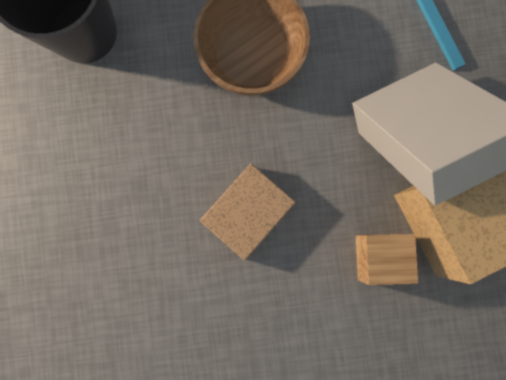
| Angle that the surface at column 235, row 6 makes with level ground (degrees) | 61 |
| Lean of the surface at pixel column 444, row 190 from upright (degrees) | 45 |
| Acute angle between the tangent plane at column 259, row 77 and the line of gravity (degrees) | 90 |
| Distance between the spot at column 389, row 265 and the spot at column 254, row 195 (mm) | 115 |
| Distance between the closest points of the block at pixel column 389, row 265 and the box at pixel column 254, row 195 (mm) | 57 |
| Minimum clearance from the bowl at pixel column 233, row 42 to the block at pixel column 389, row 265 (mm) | 131 |
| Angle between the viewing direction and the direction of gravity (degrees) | 5 |
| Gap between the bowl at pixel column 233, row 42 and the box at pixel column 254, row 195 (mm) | 53 |
